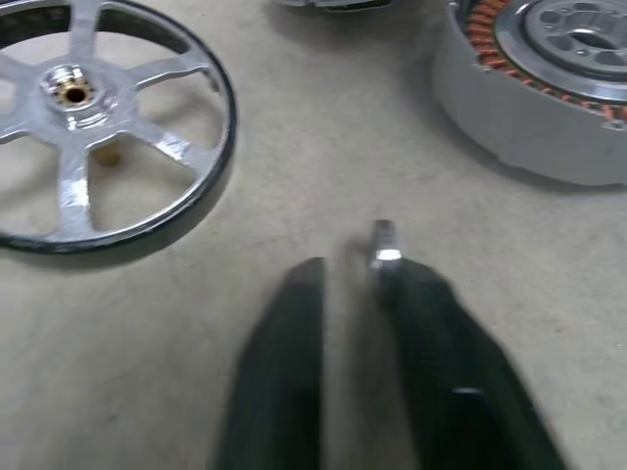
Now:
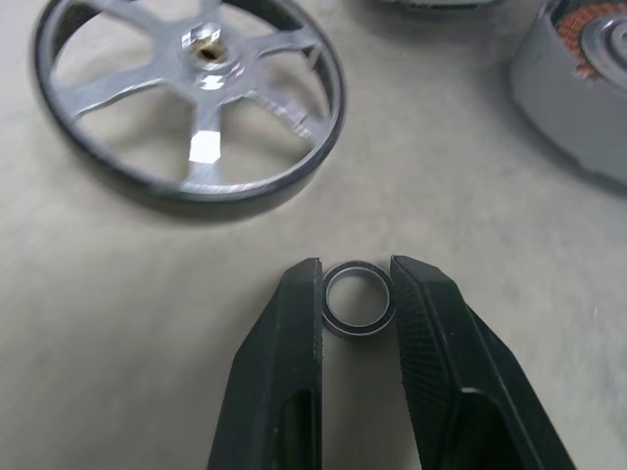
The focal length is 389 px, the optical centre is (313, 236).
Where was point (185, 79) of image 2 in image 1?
[49, 126]
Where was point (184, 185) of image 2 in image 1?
[48, 238]
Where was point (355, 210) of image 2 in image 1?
[257, 237]
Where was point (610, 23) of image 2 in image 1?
[526, 5]
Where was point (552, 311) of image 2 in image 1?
hidden
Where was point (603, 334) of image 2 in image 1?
[528, 352]
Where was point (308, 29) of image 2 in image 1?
[196, 51]
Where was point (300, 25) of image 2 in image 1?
[187, 48]
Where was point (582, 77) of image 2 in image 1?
[484, 68]
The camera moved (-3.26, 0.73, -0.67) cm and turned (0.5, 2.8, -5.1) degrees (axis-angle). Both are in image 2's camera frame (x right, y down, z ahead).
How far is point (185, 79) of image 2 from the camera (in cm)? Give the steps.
Match in image 1: (49, 126)
Lens distortion: small
Without the rotation = (49, 126) rotated by (-0.5, -2.8, 5.1) degrees = (32, 101)
Parallax in x = 32 - 185 = -153 px
Pixels from centre = 32 - 313 = -281 px
Depth = (focal length · move right - pixels from centre · move ahead) / parallax = (389 · (-3.26) - (-281) · (-0.67)) / (-153) = (-1268.14 - 188.27) / (-153) = -1456.41 / (-153) = 9.5 cm
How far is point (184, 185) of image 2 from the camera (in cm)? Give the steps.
Match in image 1: (48, 238)
Lens distortion: small
Without the rotation = (48, 238) rotated by (-0.5, -2.8, 5.1) degrees = (20, 216)
Parallax in x = 20 - 184 = -164 px
Pixels from centre = 20 - 313 = -293 px
Depth = (focal length · move right - pixels from centre · move ahead) / parallax = (389 · (-3.26) - (-293) · (-0.67)) / (-164) = (-1268.14 - 196.31) / (-164) = -1464.45 / (-164) = 8.9 cm
